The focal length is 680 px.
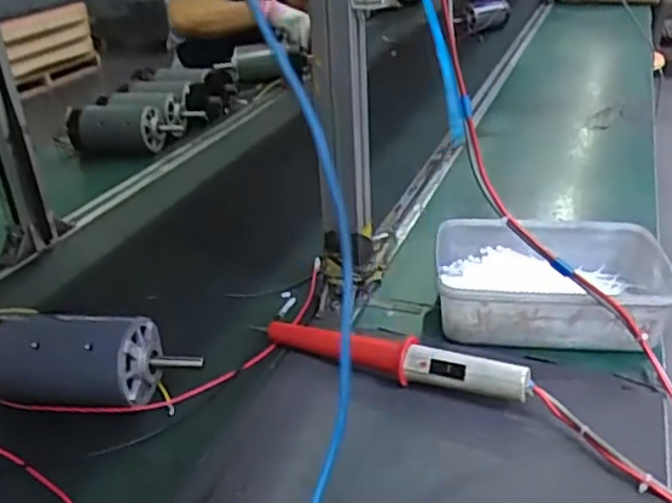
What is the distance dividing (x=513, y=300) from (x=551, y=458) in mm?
144

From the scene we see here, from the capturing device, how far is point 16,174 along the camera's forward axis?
2.873ft

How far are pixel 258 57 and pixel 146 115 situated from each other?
0.54 meters

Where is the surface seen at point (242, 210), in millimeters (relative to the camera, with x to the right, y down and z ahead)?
(-166, -72, 1211)

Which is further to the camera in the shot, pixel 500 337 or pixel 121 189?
pixel 121 189

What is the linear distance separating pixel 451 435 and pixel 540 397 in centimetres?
8.0

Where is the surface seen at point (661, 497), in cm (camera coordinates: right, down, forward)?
(23.7, 17.9, 49.6)

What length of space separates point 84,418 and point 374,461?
254 millimetres

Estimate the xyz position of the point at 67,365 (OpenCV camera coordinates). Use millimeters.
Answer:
(-232, 98, 589)

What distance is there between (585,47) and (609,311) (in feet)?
5.07

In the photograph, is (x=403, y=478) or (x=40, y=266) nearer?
(x=403, y=478)

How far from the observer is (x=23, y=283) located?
2.867ft

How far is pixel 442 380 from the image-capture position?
584 mm

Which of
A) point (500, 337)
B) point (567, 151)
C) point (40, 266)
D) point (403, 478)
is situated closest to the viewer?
point (403, 478)

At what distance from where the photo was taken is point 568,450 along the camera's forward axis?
1.774 ft

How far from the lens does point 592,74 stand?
1809 mm

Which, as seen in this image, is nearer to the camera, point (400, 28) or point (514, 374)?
point (514, 374)

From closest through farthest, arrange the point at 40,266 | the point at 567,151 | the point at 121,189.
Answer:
the point at 40,266
the point at 121,189
the point at 567,151

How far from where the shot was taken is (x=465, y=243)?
2.475 ft

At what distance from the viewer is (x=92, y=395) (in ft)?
1.94

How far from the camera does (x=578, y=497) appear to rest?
49.7 centimetres

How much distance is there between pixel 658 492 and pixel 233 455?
0.32 metres

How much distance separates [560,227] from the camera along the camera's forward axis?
0.73 m
